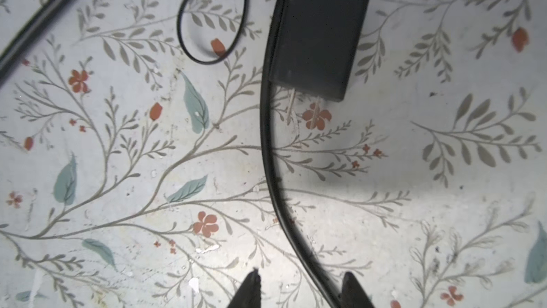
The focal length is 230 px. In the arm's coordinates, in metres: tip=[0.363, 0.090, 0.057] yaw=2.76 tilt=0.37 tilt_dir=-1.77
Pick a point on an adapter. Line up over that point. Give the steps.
Adapter: pixel (318, 28)
Going straight down, the gripper lands at: (304, 233)
Gap right in the image ≈ 0.007 m
Gap up in the image ≈ 0.099 m
Image right, in the arm's axes = (cos(yaw), sin(yaw)) = (cos(2.76), sin(2.76)) = (-0.928, 0.372)
Image up, in the arm's axes = (-sin(yaw), cos(yaw)) = (-0.372, -0.928)
Move = gap right × image right + gap up × image up = 0.007 × (-0.928, 0.372) + 0.099 × (-0.372, -0.928) = (-0.043, -0.089) m
Target = tip + move = (0.363, 0.090) + (-0.043, -0.089) = (0.320, 0.001) m
Length of the move = √((-0.043)² + (-0.089)²) = 0.099 m
Lined up before the move (within 0.02 m)? 0.099 ≥ 0.02, so no
